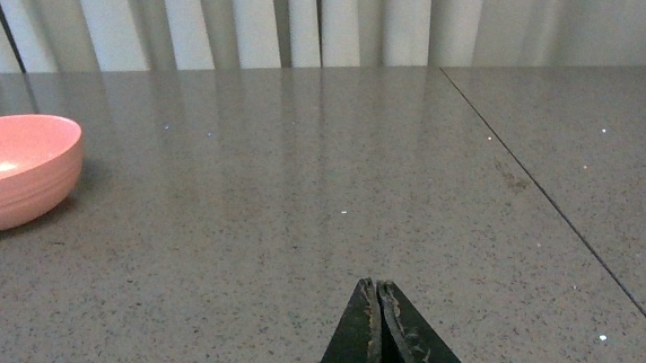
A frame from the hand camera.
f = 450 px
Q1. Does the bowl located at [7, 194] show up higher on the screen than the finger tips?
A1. yes

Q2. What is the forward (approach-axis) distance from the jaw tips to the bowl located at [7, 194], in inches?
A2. 6.8

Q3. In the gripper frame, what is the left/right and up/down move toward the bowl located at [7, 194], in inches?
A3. left: 8.4 / down: 3.1

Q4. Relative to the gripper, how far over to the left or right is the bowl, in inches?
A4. left: 8.4

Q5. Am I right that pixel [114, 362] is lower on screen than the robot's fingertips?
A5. yes

